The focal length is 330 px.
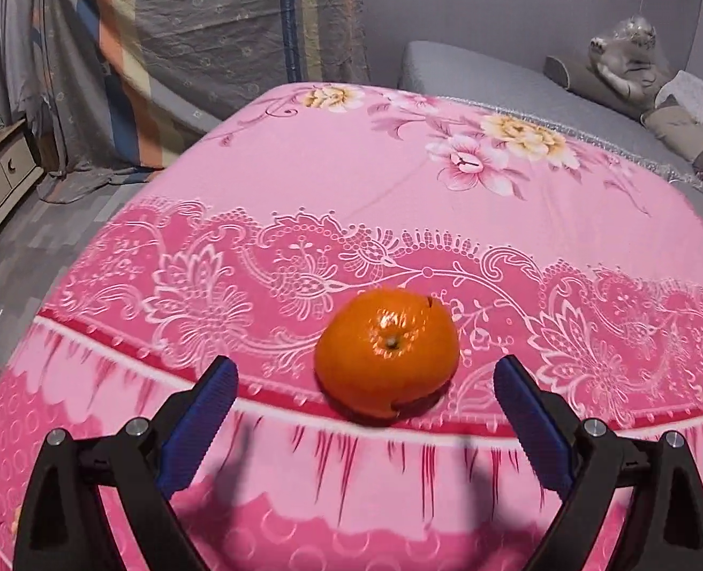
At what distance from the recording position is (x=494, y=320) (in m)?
0.178

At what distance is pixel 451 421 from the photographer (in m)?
0.142

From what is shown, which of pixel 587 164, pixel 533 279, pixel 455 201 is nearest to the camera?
pixel 533 279

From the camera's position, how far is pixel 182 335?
6.48 inches

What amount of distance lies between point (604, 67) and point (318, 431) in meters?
1.947

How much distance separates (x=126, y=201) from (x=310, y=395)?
56.28 inches

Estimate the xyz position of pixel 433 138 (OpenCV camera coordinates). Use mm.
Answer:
(83, -149, 304)

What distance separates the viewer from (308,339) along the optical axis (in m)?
0.168

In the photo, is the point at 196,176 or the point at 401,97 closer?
the point at 196,176

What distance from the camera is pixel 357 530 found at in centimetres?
10.8

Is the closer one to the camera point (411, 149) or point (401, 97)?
point (411, 149)

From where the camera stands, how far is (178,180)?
255 mm

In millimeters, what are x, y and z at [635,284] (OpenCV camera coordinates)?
(227, 4, 191)

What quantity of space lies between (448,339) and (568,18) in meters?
2.001

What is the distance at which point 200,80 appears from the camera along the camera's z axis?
1.023 meters

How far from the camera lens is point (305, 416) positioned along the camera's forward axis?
0.143 metres

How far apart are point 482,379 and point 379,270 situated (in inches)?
3.43

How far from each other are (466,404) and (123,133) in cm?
171.5

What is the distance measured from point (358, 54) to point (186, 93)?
28.27 inches

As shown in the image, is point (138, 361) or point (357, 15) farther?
point (357, 15)

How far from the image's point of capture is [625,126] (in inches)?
37.18

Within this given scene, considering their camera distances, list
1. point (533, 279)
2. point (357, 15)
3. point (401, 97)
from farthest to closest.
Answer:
1. point (357, 15)
2. point (401, 97)
3. point (533, 279)

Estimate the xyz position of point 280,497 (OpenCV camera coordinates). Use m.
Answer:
(-0.031, 0.090, 0.116)
